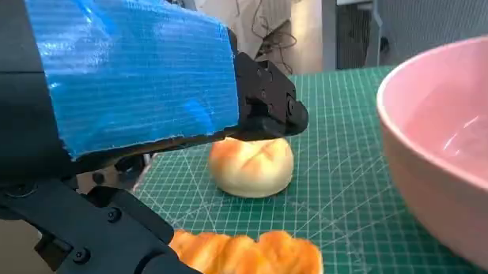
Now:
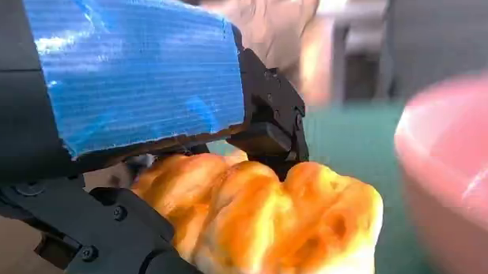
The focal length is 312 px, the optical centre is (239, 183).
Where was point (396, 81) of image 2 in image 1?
[387, 38]
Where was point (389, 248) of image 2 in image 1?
[377, 200]
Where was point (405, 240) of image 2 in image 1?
[392, 192]
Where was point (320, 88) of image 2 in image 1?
[312, 47]
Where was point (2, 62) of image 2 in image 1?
on the gripper
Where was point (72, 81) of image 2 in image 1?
on the gripper
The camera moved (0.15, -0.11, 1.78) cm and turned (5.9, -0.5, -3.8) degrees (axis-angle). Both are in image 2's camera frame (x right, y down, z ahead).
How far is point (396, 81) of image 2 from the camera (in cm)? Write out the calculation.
Match in image 1: (387, 38)
Lens distortion: small
Without the rotation = (387, 38) rotated by (-5.9, 0.5, 3.8) degrees = (392, 85)
Parallax in x = 392 - 396 = -4 px, too small to triangulate
Depth by eye ≈ 96.4 cm
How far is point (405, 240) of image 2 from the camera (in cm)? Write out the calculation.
Match in image 1: (392, 192)
Lens distortion: small
Without the rotation = (392, 192) rotated by (-5.9, 0.5, 3.8) degrees = (395, 235)
Parallax in x = 395 - 405 = -10 px
Pixels from centre = 395 - 239 = 156 px
Depth = (focal length · move right - pixels from centre · move ahead) / parallax = (312 · 0.15 - 156 · 1.78) / (-10) = (46.8 - 277.68) / (-10) = -230.88 / (-10) = 23.1 cm
